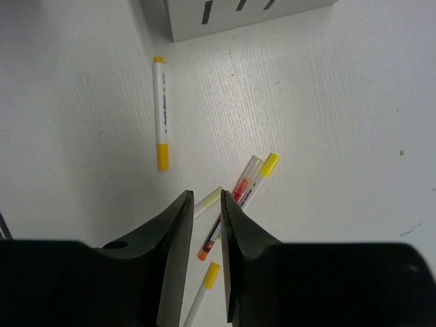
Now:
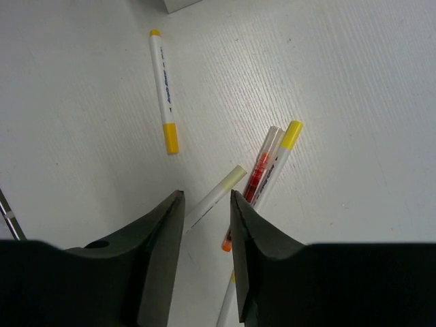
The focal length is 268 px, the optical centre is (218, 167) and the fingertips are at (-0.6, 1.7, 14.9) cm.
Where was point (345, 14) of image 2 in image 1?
[327, 67]
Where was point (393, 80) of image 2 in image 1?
[358, 127]
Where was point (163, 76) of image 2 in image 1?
[162, 100]
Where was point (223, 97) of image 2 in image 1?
[214, 125]
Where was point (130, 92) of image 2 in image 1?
[129, 110]
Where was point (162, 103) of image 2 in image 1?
[158, 124]
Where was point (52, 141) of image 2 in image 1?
[47, 146]
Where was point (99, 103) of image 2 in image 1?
[97, 116]
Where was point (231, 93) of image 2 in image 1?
[222, 122]
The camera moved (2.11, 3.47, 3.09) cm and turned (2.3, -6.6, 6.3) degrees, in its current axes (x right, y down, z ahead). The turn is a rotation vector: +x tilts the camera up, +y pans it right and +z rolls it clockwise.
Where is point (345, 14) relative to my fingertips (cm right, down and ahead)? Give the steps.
Same point in image 1: (327, 67)
Lens distortion: small
Without the rotation = (327, 67) rotated by (-2.3, 6.6, -6.3) degrees = (351, 61)
Parallax in y = 61 - 14 = 47 px
Pixels from centre = 61 - 167 = -106 px
Depth = (focal length · move down - pixels from centre · move ahead) / parallax = (268 · 3.47 - (-106) · 3.09) / 47 = (929.96 - (-327.54)) / 47 = 1257.5 / 47 = 26.8 cm
Right of the camera ≈ 12.9 cm
Down from the camera ≈ -15.5 cm
From the fingertips = (right, down, depth) - fingertips = (12.9, -15.5, 26.8) - (-0.6, 1.7, 14.9) = (13.5, -17.2, 11.9) cm
Is that point where the fingertips would close? no
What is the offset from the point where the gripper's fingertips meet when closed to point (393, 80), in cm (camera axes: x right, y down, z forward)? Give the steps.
Same point in image 1: (358, 127)
Lens distortion: small
Without the rotation = (358, 127) rotated by (-2.3, 6.6, -6.3) degrees = (394, 118)
Parallax in y = 118 - 80 = 38 px
Pixels from centre = 118 - 167 = -49 px
Depth = (focal length · move down - pixels from centre · move ahead) / parallax = (268 · 3.47 - (-49) · 3.09) / 38 = (929.96 - (-151.41)) / 38 = 1081.37 / 38 = 28.5 cm
Right of the camera ≈ 19.0 cm
Down from the camera ≈ -9.4 cm
From the fingertips = (right, down, depth) - fingertips = (19.0, -9.4, 28.5) - (-0.6, 1.7, 14.9) = (19.6, -11.1, 13.6) cm
Is that point where the fingertips would close? no
